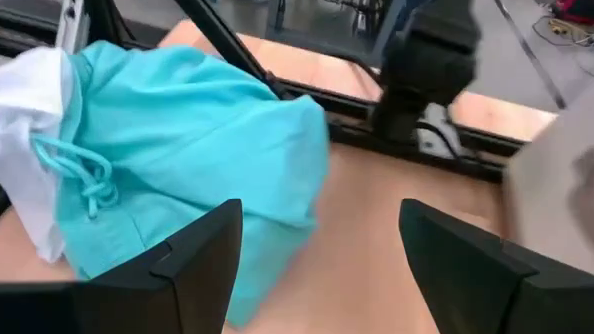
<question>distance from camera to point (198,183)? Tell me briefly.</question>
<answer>Along the camera's viewing axis, point (198,183) is 28.3 centimeters out.</answer>
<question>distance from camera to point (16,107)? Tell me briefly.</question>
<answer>Along the camera's viewing axis, point (16,107) is 25.0 centimeters out.</answer>
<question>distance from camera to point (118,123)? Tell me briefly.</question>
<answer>Along the camera's viewing axis, point (118,123) is 29.9 centimeters out.</answer>
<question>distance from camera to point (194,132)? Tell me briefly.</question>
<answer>Along the camera's viewing axis, point (194,132) is 30.0 centimeters out.</answer>
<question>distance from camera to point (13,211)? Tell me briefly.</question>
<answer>Along the camera's viewing axis, point (13,211) is 29.6 centimeters out.</answer>
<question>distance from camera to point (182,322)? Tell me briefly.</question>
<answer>Along the camera's viewing axis, point (182,322) is 6.1 centimeters out.</answer>
